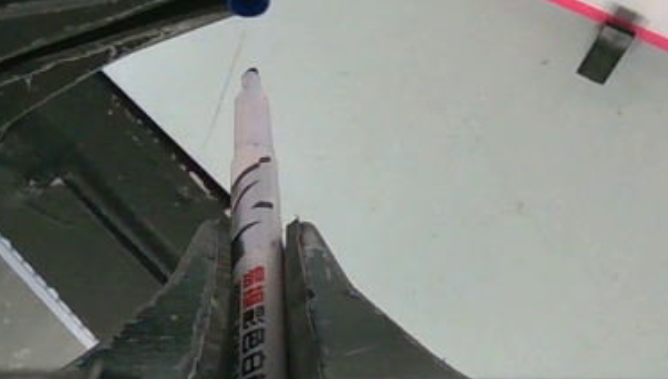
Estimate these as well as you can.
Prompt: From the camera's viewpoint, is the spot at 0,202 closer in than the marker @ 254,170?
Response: no

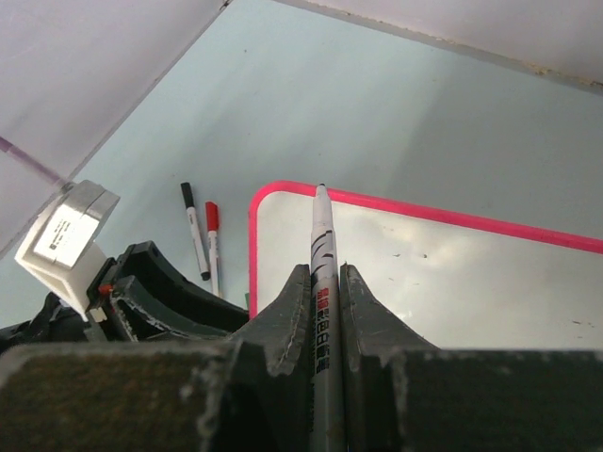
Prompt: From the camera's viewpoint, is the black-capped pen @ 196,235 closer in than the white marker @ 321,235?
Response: no

